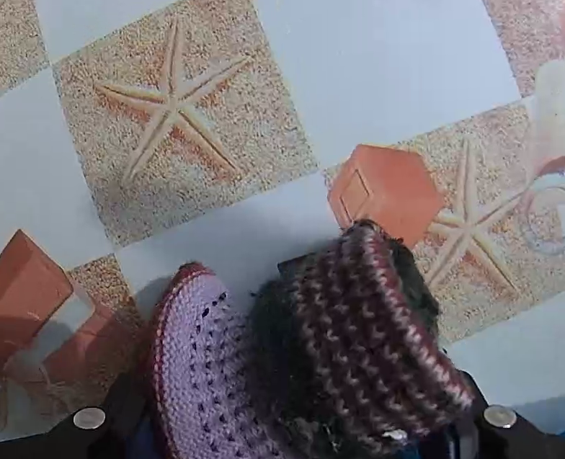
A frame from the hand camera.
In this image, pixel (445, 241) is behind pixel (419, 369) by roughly 4.6 centimeters.
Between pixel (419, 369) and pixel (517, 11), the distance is 11.0 centimeters.
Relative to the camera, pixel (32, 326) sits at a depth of 13.1 centimeters.
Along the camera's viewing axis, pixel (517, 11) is 11.1 centimeters out.
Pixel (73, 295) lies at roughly 12.8 centimeters from the camera.
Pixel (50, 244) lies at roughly 12.6 centimeters from the camera.
